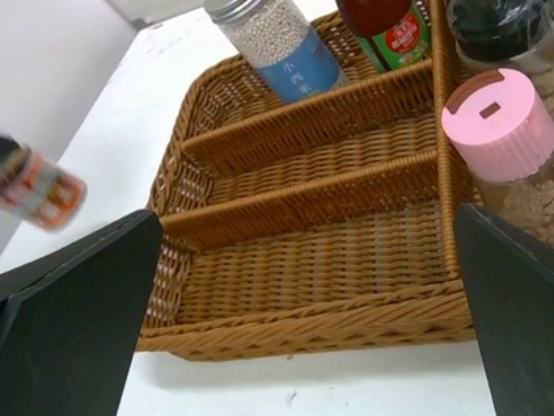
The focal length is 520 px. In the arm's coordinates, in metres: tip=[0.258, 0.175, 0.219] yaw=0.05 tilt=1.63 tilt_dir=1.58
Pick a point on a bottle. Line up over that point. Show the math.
Bottle: at (375, 1)
Spot straight below the gripper: (508, 405)
Gap right in the image ≈ 0.003 m
Gap up in the image ≈ 0.230 m
Image right, in the arm's axes = (cos(yaw), sin(yaw)) = (cos(0.05), sin(0.05)) = (0.999, 0.050)
Image up, in the arm's axes = (-sin(yaw), cos(yaw)) = (-0.050, 0.999)
Move = gap right × image right + gap up × image up = 0.003 × (0.999, 0.050) + 0.230 × (-0.050, 0.999) = (-0.009, 0.230) m
Target = tip + move = (0.258, 0.175) + (-0.009, 0.230) = (0.249, 0.405) m
Length of the move = √((-0.009)² + 0.230²) = 0.230 m
Lined up already (within 0.02 m)? 0.230 ≥ 0.02, so no
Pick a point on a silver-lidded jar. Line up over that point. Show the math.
Silver-lidded jar: at (249, 3)
Spot straight below the gripper: (508, 405)
Gap right in the image ≈ -0.076 m
Gap up in the image ≈ 0.243 m
Image right, in the arm's axes = (cos(yaw), sin(yaw)) = (cos(0.05), sin(0.05)) = (0.999, 0.050)
Image up, in the arm's axes = (-sin(yaw), cos(yaw)) = (-0.050, 0.999)
Move = gap right × image right + gap up × image up = -0.076 × (0.999, 0.050) + 0.243 × (-0.050, 0.999) = (-0.088, 0.239) m
Target = tip + move = (0.258, 0.175) + (-0.088, 0.239) = (0.170, 0.414) m
Length of the move = √((-0.088)² + 0.239²) = 0.255 m
Lined up already (within 0.02 m)? 0.255 ≥ 0.02, so no
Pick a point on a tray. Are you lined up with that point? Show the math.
Tray: at (308, 211)
Spot straight below the gripper: (508, 405)
Gap right in the image ≈ -0.106 m
Gap up in the image ≈ 0.149 m
Image right, in the arm's axes = (cos(yaw), sin(yaw)) = (cos(0.05), sin(0.05)) = (0.999, 0.050)
Image up, in the arm's axes = (-sin(yaw), cos(yaw)) = (-0.050, 0.999)
Move = gap right × image right + gap up × image up = -0.106 × (0.999, 0.050) + 0.149 × (-0.050, 0.999) = (-0.113, 0.144) m
Target = tip + move = (0.258, 0.175) + (-0.113, 0.144) = (0.145, 0.319) m
Length of the move = √((-0.113)² + 0.144²) = 0.183 m
Lined up (within 0.02 m)? 0.183 ≥ 0.02, so no
